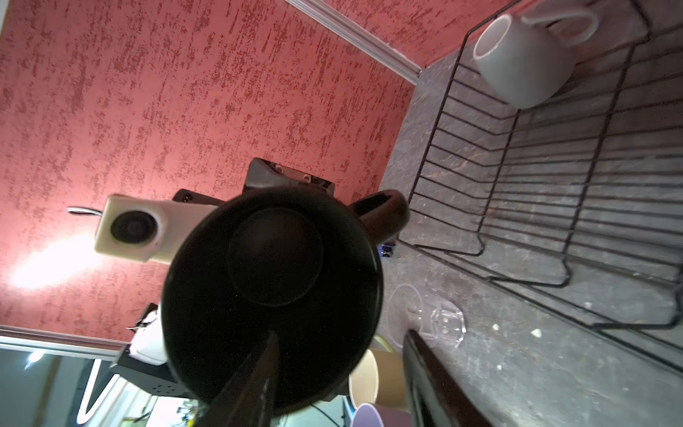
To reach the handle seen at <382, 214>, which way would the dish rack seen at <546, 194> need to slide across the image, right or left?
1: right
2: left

2: left

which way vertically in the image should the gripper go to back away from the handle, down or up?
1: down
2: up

1: down

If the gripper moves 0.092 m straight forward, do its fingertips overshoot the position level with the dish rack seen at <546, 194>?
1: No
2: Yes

1: No

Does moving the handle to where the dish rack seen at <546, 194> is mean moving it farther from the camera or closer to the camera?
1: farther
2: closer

1: farther

